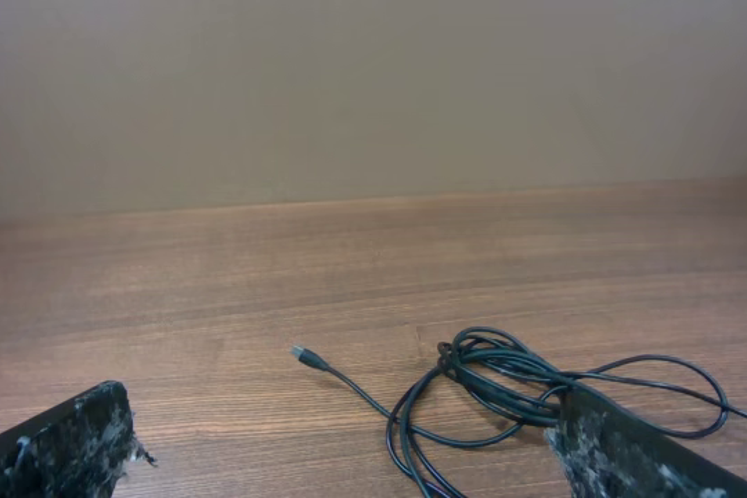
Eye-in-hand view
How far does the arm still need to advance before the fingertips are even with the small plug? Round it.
Around 8 in

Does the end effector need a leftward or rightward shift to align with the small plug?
Left

